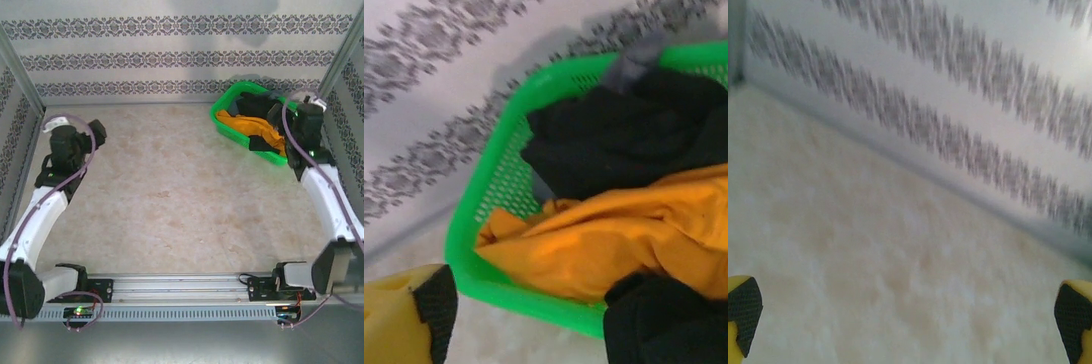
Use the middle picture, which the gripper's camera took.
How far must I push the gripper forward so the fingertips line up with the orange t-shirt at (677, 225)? 6in
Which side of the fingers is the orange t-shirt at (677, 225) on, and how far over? Right 2in
